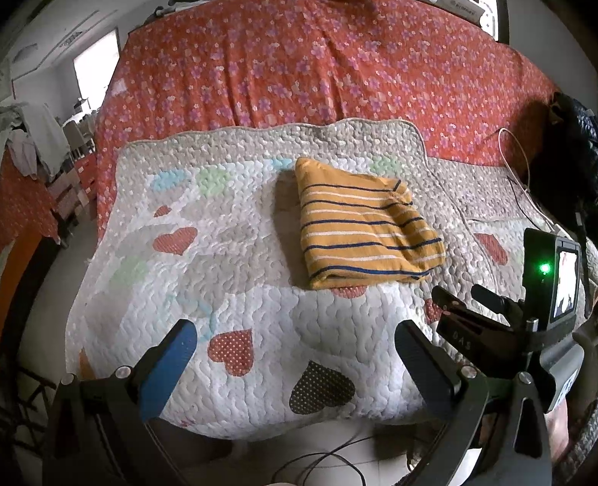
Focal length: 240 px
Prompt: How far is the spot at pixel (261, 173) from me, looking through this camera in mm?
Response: about 523mm

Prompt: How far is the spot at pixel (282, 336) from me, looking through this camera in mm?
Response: about 258mm

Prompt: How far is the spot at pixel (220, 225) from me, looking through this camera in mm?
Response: about 430mm

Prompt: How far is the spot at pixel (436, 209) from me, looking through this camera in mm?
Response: about 398mm

